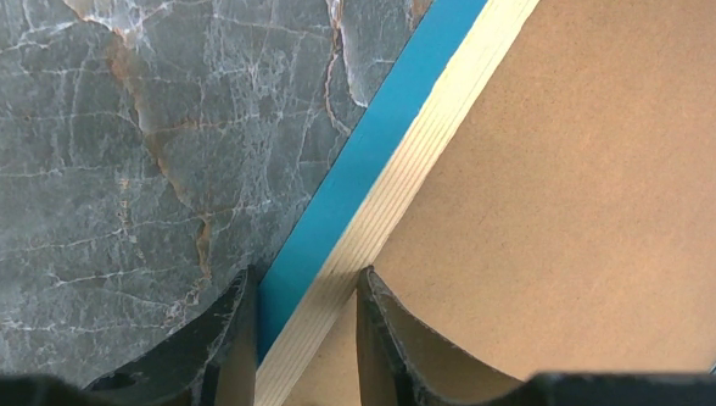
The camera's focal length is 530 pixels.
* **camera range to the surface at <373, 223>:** 15 centimetres
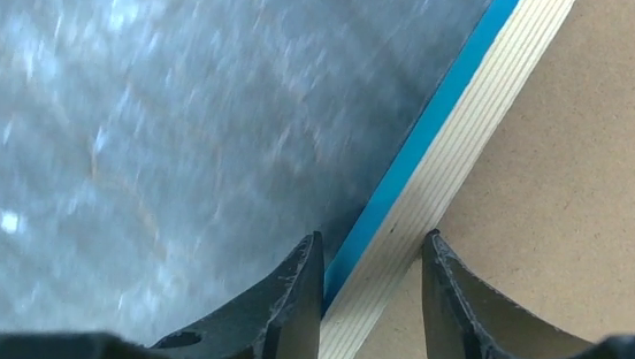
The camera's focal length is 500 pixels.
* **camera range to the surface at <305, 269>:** 11 centimetres
